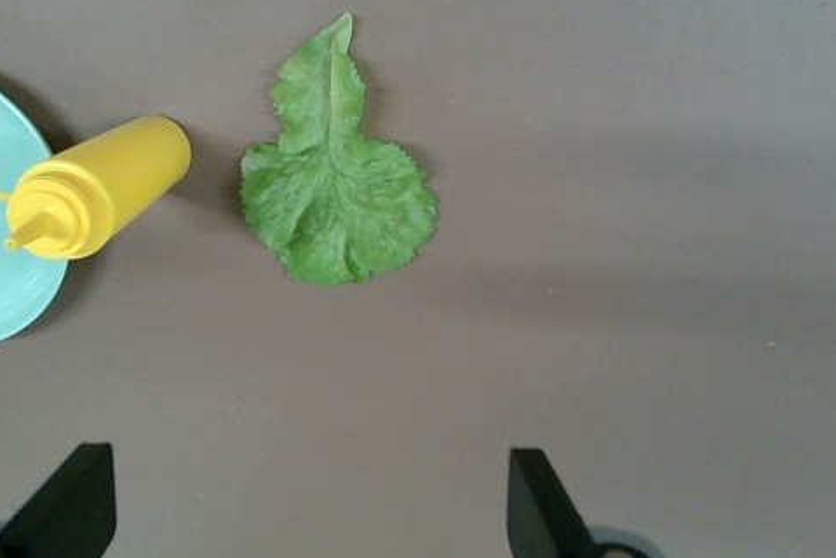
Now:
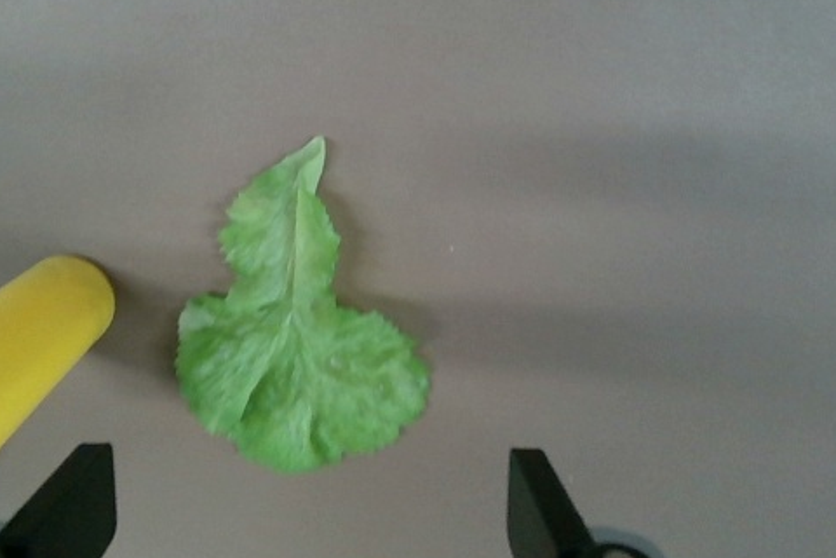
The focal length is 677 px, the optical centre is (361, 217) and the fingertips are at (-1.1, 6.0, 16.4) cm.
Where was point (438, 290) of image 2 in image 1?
[442, 134]
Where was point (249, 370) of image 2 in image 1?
[297, 198]
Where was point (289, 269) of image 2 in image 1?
[326, 118]
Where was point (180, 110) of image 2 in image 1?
out of view
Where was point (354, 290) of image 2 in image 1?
[376, 134]
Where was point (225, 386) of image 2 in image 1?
[279, 210]
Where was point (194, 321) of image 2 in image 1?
[253, 164]
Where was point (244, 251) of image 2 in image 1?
[291, 106]
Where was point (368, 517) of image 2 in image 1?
[390, 326]
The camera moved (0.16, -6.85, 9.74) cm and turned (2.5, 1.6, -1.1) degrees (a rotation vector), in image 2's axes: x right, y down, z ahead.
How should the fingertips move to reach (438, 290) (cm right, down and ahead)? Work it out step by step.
Same point in image 1: (442, 134)
Lens distortion: small
With the camera's turn undone = (442, 134) rotated by (-2.5, -1.6, 1.1) degrees = (424, 165)
Disparity in y = 165 - 290 = -125 px
Pixels from centre = 165 - 217 = -52 px
Depth = (focal length · move down - pixels from centre · move ahead) / disparity = (677 · (-6.85) - (-52) · 9.74) / (-125) = (-4637.45 - (-506.48)) / (-125) = -4130.97 / (-125) = 33.0 cm
Right of the camera = (x - centre x) · depth / focal length = (438 - 361) · 33.0 / 677 = 3.8 cm
Down from the camera = (y - centre y) · depth / focal length = (290 - 217) · 33.0 / 677 = 3.6 cm
From the fingertips = (right, down, depth) - fingertips = (3.8, 3.6, 33.0) - (-1.1, 6.0, 16.4) = (4.9, -2.4, 16.6) cm
Between the fingers? no
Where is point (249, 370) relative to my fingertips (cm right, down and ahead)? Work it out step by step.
Same point in image 1: (297, 198)
Lens distortion: small
With the camera's turn undone = (297, 198) rotated by (-2.5, -1.6, 1.1) degrees = (278, 226)
Disparity in y = 226 - 370 = -144 px
Pixels from centre = 226 - 217 = 9 px
Depth = (focal length · move down - pixels from centre · move ahead) / disparity = (677 · (-6.85) - 9 · 9.74) / (-144) = (-4637.45 - 87.66) / (-144) = -4725.11 / (-144) = 32.8 cm
Right of the camera = (x - centre x) · depth / focal length = (249 - 361) · 32.8 / 677 = -5.4 cm
Down from the camera = (y - centre y) · depth / focal length = (370 - 217) · 32.8 / 677 = 7.4 cm
From the fingertips = (right, down, depth) - fingertips = (-5.4, 7.4, 32.8) - (-1.1, 6.0, 16.4) = (-4.3, 1.4, 16.4) cm
Between the fingers? no
